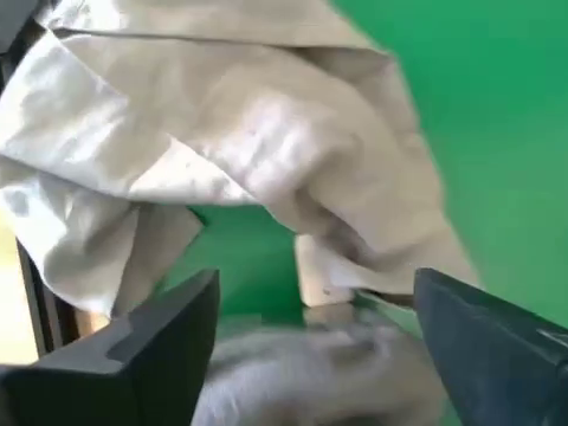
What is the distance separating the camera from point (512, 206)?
0.287m

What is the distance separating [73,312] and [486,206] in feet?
1.031

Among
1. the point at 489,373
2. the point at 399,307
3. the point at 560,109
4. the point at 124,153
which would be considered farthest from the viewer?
the point at 560,109

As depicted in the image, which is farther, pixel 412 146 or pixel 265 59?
pixel 412 146

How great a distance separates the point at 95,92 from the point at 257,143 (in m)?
0.095

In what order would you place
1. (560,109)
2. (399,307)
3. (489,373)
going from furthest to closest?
(560,109) → (399,307) → (489,373)

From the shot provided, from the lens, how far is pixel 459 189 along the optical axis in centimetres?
28.8

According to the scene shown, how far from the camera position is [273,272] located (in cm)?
28.8

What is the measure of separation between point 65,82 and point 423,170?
231 mm

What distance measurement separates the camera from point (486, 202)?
28.7 centimetres

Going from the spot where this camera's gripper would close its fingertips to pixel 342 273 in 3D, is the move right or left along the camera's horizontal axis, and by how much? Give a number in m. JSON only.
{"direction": "right", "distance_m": 0.028}

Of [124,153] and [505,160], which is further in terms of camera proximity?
[505,160]

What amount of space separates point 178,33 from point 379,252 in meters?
0.176

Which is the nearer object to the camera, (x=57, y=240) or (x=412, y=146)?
(x=57, y=240)

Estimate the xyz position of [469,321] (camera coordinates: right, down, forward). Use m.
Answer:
(0.038, 0.022, 0.078)

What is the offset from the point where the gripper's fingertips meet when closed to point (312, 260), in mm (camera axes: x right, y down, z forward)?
(10, 13, 152)

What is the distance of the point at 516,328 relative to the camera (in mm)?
69

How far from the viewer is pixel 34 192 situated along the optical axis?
231 millimetres

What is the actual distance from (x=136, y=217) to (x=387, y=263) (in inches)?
6.66

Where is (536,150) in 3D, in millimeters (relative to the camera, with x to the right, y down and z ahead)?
(190, -47, 286)

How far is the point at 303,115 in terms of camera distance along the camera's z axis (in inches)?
8.57

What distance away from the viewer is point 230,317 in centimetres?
28.9

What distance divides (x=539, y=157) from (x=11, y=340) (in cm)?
41.7

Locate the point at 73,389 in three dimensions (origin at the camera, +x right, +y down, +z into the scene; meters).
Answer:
(-0.025, 0.021, 0.045)

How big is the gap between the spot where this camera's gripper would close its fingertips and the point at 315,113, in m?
0.135

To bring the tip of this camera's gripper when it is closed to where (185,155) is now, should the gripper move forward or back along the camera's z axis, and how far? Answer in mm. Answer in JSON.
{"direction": "forward", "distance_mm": 109}

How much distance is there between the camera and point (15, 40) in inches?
10.19
